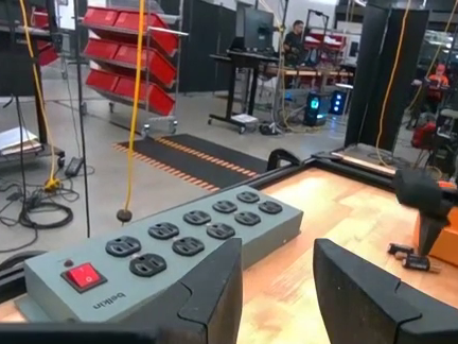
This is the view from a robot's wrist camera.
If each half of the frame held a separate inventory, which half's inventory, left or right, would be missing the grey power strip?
Right
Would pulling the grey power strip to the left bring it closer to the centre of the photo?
No
